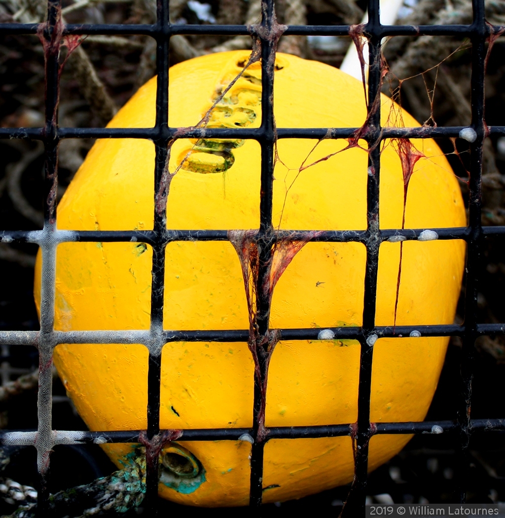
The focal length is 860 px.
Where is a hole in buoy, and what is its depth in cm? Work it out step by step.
Position in the image: (181, 462)
Opposite edges: (163, 452), (198, 472)
Apparent size = √((198 − 163)² + (472 − 452)²) = 40 px
True size ≈ 1.6 cm
Distance = focal length × true size / apparent size = 860 × 1.6 / 40 = 34.4 cm
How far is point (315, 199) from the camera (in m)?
0.322
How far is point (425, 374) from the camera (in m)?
0.344
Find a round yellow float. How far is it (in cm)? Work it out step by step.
Position in the image: (221, 281)
Opposite edges: (221, 505), (286, 54)
Apparent size = √((286 − 221)² + (505 − 54)²) = 456 px
True size ≈ 17.4 cm
Distance = focal length × true size / apparent size = 860 × 17.4 / 456 = 32.8 cm
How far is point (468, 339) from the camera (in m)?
0.318
